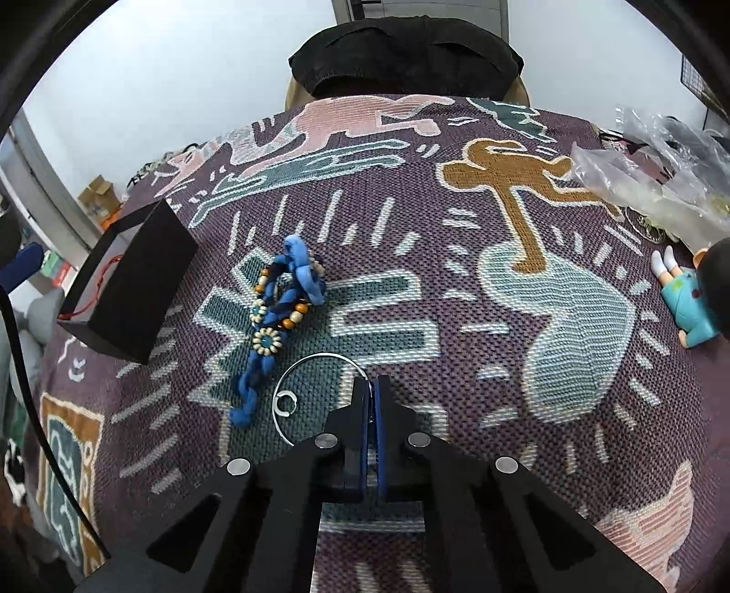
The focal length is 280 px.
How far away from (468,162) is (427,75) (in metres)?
0.367

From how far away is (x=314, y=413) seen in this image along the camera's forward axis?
0.125 metres

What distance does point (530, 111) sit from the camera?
26.6 centimetres

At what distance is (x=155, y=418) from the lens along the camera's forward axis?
0.436 feet

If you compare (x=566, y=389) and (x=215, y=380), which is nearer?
(x=566, y=389)

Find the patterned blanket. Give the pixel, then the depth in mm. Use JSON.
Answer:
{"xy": [456, 274], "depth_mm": 156}

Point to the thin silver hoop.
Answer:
(315, 392)

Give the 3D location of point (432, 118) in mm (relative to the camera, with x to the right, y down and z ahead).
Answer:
(79, -245, 284)

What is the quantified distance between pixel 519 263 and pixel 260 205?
0.707 ft

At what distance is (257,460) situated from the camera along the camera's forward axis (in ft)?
0.380

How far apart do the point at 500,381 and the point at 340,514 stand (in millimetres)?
95

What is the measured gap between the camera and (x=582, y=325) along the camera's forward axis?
124 mm

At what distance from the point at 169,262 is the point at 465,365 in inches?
8.66

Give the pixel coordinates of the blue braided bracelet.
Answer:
(278, 329)

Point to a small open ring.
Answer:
(286,404)

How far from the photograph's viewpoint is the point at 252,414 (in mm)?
128

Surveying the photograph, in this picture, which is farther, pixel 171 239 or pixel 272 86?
pixel 272 86

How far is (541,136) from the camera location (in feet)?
0.788

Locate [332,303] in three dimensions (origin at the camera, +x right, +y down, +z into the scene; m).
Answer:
(-0.021, -0.006, 0.158)

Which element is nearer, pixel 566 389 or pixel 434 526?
pixel 434 526

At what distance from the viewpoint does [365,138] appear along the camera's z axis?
26.9 centimetres
